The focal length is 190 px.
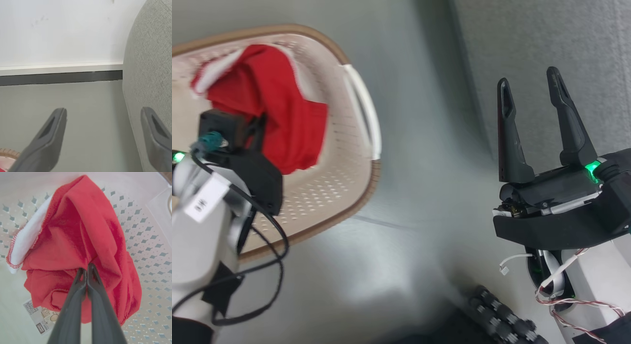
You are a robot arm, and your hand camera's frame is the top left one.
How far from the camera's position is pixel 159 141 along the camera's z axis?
0.08 m

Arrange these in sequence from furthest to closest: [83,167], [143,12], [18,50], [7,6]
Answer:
[18,50]
[7,6]
[83,167]
[143,12]

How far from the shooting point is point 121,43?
1.796ft

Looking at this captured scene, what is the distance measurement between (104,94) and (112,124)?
0.12 m

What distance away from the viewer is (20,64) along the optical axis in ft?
1.99

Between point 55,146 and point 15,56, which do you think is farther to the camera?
point 15,56

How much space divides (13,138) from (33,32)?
0.943 ft

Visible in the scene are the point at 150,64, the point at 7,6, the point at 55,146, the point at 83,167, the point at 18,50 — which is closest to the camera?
the point at 55,146

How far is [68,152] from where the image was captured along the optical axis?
459mm

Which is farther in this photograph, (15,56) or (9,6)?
(15,56)

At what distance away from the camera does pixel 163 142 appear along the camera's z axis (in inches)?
3.03

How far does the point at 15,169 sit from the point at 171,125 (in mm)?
167

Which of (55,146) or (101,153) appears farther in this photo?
(101,153)

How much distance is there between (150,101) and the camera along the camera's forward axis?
0.817 ft

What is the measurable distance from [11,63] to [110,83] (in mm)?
306

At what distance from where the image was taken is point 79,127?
51.3cm

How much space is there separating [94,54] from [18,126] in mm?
298

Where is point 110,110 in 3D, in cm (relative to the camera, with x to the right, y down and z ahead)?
(7.0, 7.0, 54.5)

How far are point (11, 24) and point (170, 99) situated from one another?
0.47m

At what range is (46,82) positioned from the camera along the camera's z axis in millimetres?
635

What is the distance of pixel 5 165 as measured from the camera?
1.034 ft

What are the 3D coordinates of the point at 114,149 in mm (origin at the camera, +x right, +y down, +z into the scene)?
(70, 158, 451)

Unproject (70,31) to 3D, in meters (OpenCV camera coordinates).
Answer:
(-0.041, -0.145, 0.532)
